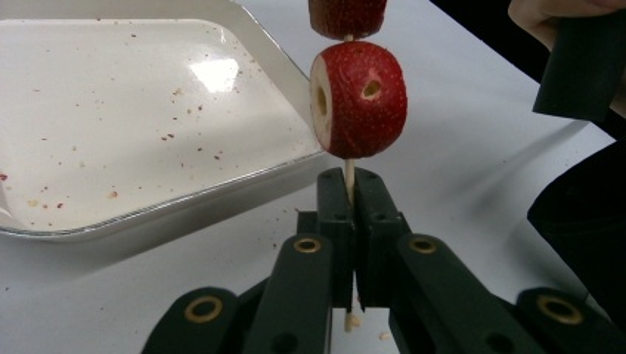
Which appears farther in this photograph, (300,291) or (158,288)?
(158,288)

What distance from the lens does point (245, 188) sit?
0.149 meters

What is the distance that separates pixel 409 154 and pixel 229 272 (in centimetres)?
13.7

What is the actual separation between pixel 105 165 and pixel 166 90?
0.055 metres

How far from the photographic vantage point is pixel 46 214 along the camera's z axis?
11.2cm

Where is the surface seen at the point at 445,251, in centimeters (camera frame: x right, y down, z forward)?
(2.8, 1.6, 6.7)

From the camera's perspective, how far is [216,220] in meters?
0.135

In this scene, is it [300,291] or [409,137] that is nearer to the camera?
[300,291]

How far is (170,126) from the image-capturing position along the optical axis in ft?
0.502

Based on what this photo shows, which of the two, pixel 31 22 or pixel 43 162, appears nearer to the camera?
pixel 43 162

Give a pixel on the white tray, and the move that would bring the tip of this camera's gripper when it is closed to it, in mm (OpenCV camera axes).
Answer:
(148,111), offset (-89, -39, 41)

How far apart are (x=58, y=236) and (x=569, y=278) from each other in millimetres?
246

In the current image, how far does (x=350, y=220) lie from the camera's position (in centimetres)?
7.7

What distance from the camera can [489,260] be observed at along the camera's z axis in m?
0.173

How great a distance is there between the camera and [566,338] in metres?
0.049

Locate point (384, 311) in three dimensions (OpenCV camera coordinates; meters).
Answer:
(0.028, 0.053, 0.125)

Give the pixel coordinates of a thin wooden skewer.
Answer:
(349,171)

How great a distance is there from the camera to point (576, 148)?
30.0cm

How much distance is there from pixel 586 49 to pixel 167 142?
0.581 feet
